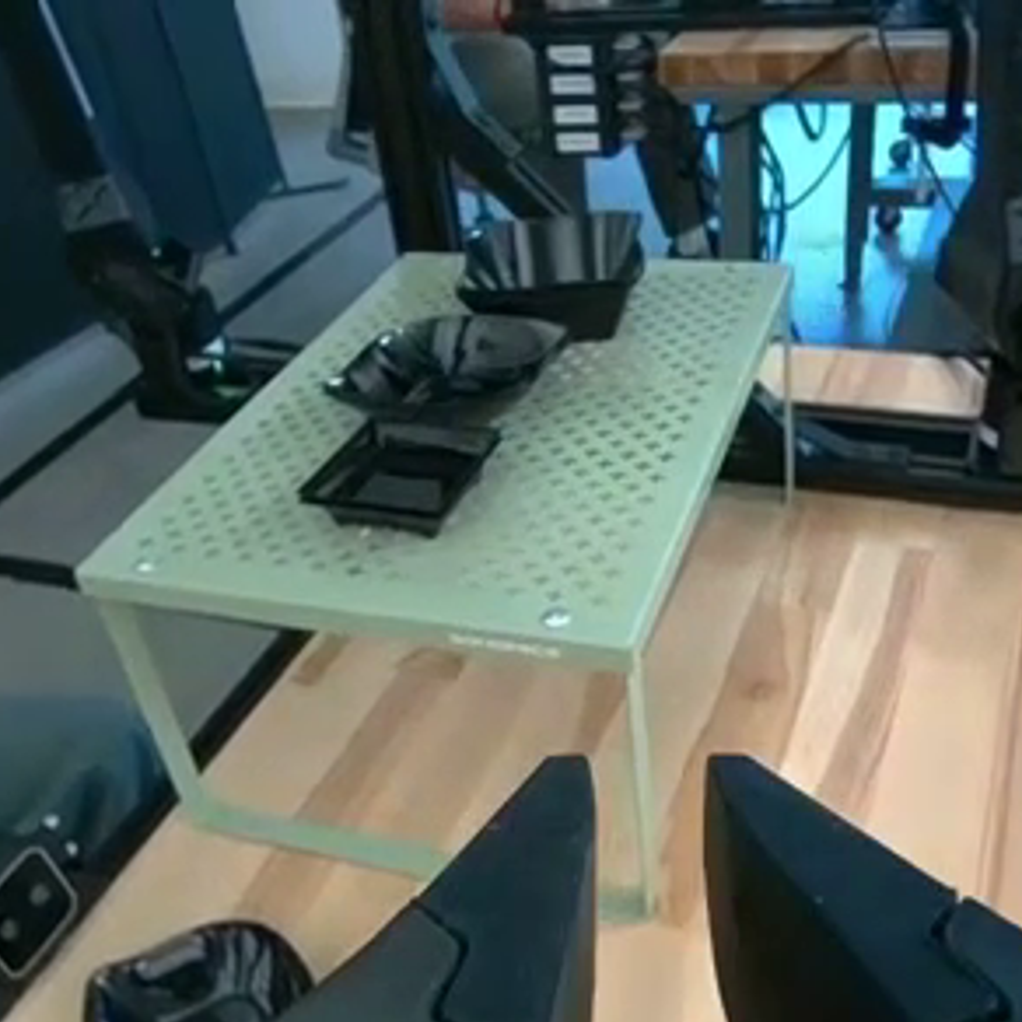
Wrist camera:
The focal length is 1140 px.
How wide is the small black square plate at pixel (397, 477) where the fingers would close on it, in cm?
=> 6.4 centimeters.
How far off is the small black square plate at pixel (397, 477) from whoever took this picture, in cm?
=> 45.0 centimeters.
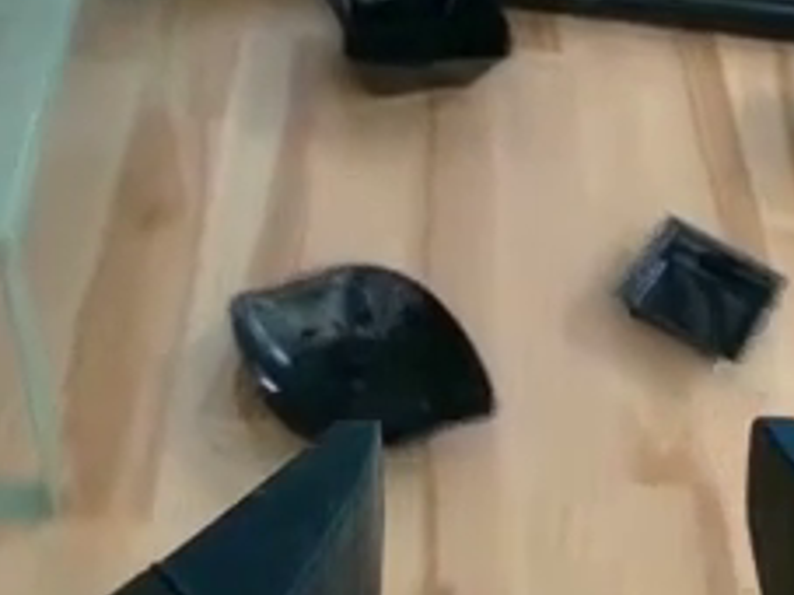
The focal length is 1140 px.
How wide is the square mini plate at pixel (694, 288) where the fingers would close on it, in cm?
=> 6.0 centimeters.
How far off is the square mini plate at pixel (694, 288) from whoever took this picture, in cm?
=> 50.9 centimeters.
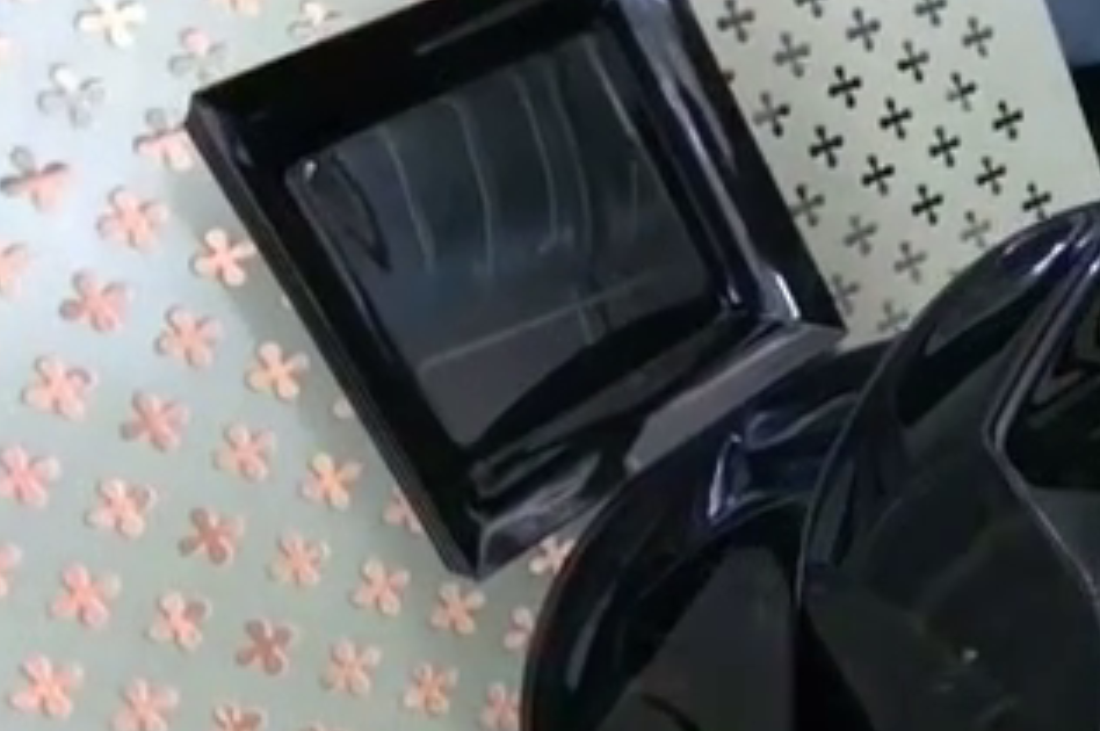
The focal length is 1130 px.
How wide is the square black dish at pixel (492, 172) where the fingers would close on it, in cm?
=> 6.3 centimeters.
How far off is the square black dish at pixel (492, 172) from whoever took this picture, in cm?
=> 14.2 centimeters.
